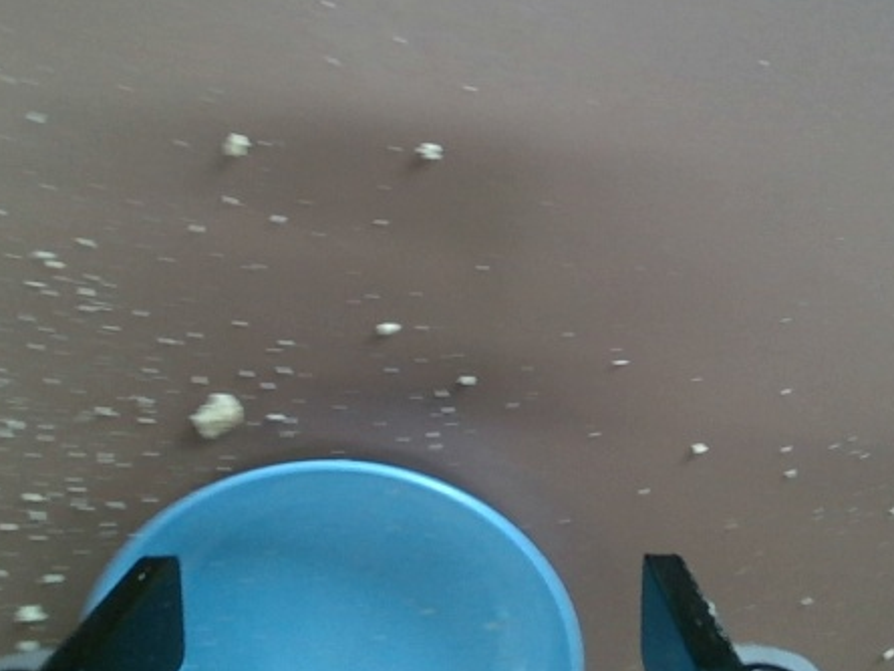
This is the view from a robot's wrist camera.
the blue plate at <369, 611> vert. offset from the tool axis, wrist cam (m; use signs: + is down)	0.092
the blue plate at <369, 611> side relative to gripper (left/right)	left
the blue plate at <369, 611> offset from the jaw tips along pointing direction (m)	0.155
